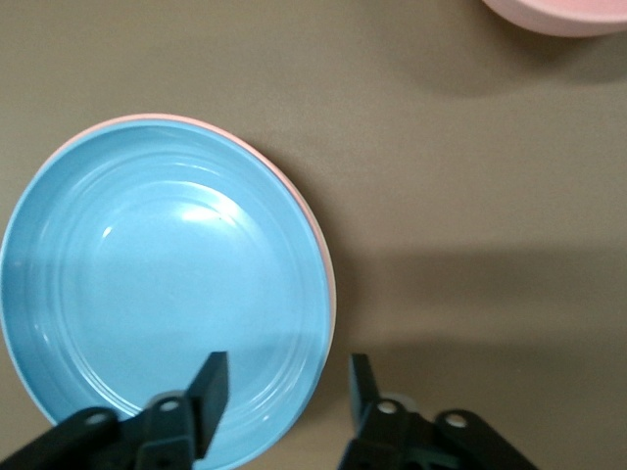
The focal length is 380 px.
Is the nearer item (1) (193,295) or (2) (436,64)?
(2) (436,64)

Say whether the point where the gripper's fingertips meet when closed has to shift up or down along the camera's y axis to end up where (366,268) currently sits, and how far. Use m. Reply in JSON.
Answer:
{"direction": "up", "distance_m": 0.041}

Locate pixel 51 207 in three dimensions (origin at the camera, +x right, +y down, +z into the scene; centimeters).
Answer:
(-15.8, -1.8, 22.4)

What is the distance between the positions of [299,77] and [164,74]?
0.089m

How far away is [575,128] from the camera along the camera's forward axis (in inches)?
7.81

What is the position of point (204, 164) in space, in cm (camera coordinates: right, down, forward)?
(-6.4, -4.2, 21.8)

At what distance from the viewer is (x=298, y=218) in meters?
0.200

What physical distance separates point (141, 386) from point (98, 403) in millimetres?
27

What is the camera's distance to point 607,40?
0.631ft

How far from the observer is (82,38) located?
0.249 metres

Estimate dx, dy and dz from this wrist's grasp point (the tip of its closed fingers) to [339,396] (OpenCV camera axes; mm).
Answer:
(25, 39, 71)

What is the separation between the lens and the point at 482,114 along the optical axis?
0.205m

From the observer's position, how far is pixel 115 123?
20.3 cm

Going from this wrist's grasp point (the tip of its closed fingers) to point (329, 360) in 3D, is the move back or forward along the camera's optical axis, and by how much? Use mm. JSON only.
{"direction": "forward", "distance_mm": 71}

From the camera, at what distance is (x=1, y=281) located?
0.220m

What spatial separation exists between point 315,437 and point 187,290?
124 mm

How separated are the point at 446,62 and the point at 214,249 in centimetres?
17.0

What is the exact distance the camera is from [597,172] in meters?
0.199

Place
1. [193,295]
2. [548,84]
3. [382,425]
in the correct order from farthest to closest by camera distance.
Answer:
[193,295] → [548,84] → [382,425]

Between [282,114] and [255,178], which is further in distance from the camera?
[282,114]

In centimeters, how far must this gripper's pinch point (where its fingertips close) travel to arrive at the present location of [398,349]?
8.7

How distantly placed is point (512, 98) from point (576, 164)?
49mm

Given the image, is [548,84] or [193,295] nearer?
[548,84]

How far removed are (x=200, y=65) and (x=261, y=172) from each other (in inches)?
3.66

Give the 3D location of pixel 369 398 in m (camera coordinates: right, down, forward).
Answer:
(0.017, 0.052, 0.121)

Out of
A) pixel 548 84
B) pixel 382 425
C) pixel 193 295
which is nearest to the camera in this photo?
pixel 382 425

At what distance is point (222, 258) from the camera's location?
0.232 m
